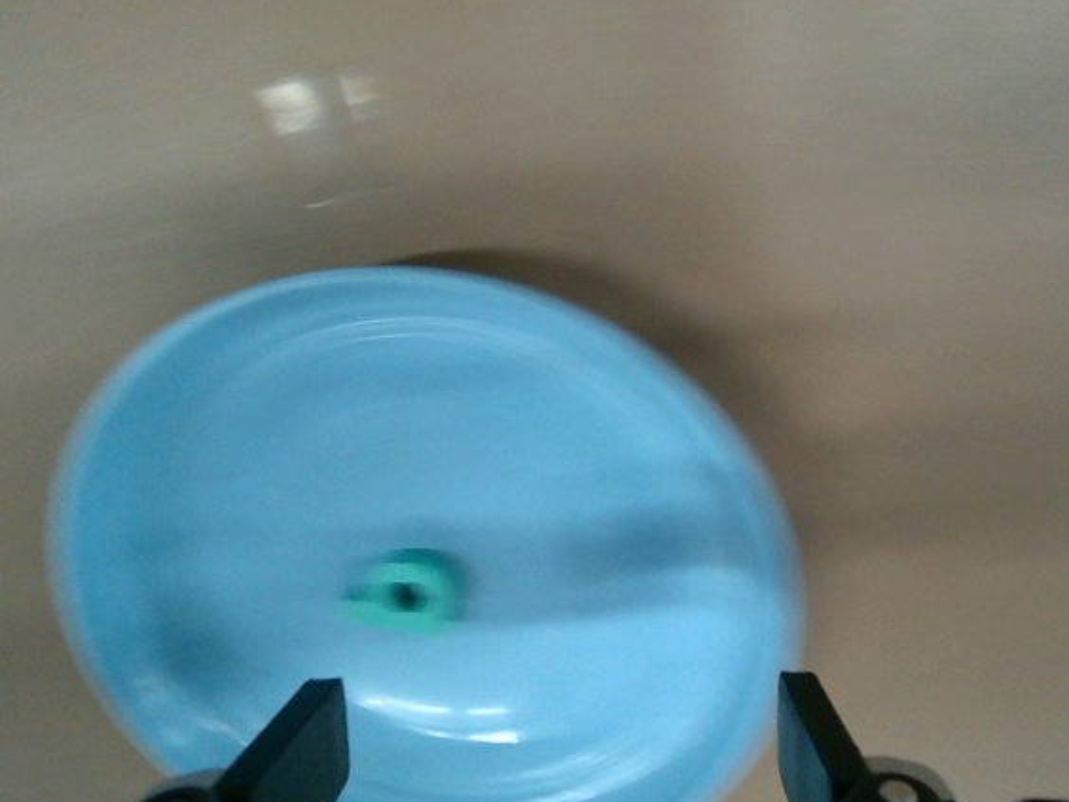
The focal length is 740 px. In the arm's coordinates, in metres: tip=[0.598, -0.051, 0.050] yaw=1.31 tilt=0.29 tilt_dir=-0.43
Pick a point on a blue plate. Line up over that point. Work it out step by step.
Blue plate: pixel (476, 442)
Where the gripper would land: (584, 562)
Error right in the image: about -0.028 m
Error up in the image: about 0.038 m
Image right, in the arm's axes = (cos(yaw), sin(yaw)) = (cos(1.31), sin(1.31)) = (0.258, 0.966)
Image up, in the arm's axes = (-sin(yaw), cos(yaw)) = (-0.966, 0.258)
Move = error right * image right + error up * image up = -0.028 * (0.258, 0.966) + 0.038 * (-0.966, 0.258) = (-0.044, -0.017) m
Goal = tip + move = (0.598, -0.051) + (-0.044, -0.017) = (0.554, -0.068) m
Length of the move = sqrt((-0.044)^2 + (-0.017)^2) = 0.047 m
Lined up before moving (within 0.02 m)? 0.047 >= 0.02, so no
